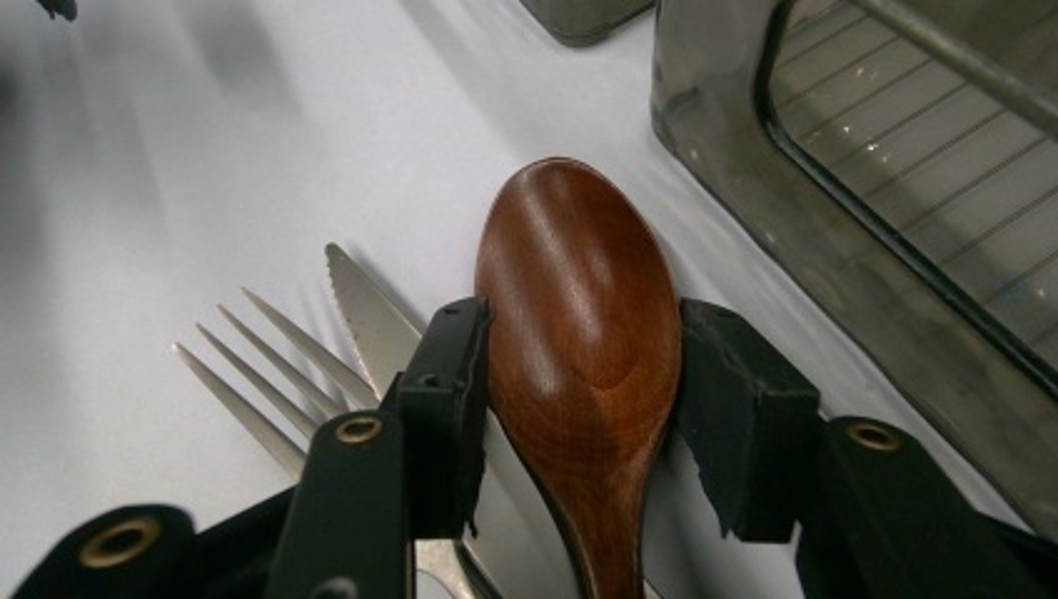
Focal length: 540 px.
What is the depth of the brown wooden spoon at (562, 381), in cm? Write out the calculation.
Real size ≈ 3.0 cm
Edge pixels: (492, 390), (680, 367)
Apparent size = √((680 − 492)² + (390 − 367)²) = 189 px
Distance = focal length × real size / apparent size = 540 × 3.0 / 189 = 8.6 cm
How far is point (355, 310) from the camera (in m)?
0.12
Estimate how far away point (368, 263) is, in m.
0.14
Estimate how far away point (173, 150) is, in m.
0.17
